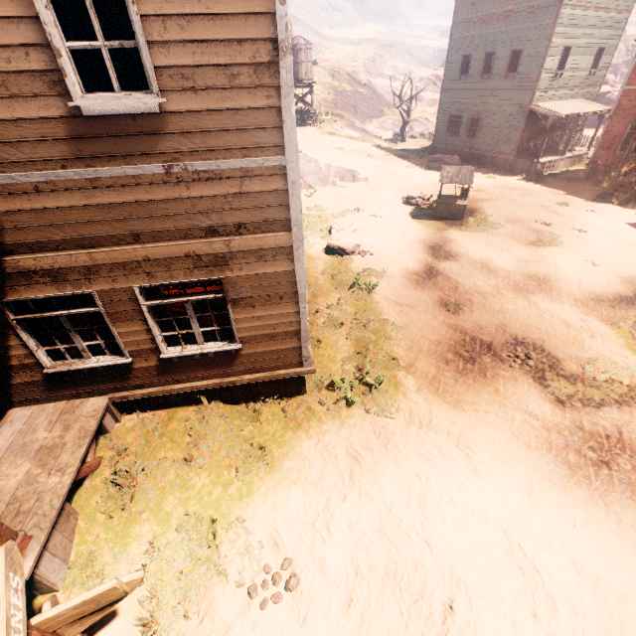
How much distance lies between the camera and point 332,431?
6641 mm

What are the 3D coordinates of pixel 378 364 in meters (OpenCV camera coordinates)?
(1.53, 1.18, 8.12)

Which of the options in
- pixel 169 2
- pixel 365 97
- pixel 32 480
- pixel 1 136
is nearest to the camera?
pixel 169 2

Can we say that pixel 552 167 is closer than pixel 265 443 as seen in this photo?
No

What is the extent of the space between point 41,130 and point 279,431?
236 inches

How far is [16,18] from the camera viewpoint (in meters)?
3.21

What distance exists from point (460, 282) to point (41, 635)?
11938mm

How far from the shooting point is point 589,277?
11.1m

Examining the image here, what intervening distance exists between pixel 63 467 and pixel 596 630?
8.02 meters

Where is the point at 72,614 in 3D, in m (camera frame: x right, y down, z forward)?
(-1.86, 2.24, 2.41)

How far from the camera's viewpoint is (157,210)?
4.47m

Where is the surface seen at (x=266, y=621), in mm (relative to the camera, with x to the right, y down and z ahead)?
(-697, 4136, 4332)

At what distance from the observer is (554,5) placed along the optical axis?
1867 cm

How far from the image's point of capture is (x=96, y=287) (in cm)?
499

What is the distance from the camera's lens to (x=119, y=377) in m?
6.10

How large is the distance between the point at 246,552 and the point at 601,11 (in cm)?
3353

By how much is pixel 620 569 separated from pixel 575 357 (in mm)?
4918

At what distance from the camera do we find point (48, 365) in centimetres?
568

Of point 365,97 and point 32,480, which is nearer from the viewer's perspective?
point 32,480

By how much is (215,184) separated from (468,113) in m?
28.5

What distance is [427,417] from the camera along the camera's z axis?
22.5 feet

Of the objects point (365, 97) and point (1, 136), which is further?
point (365, 97)

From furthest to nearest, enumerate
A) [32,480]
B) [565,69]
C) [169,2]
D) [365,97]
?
1. [365,97]
2. [565,69]
3. [32,480]
4. [169,2]
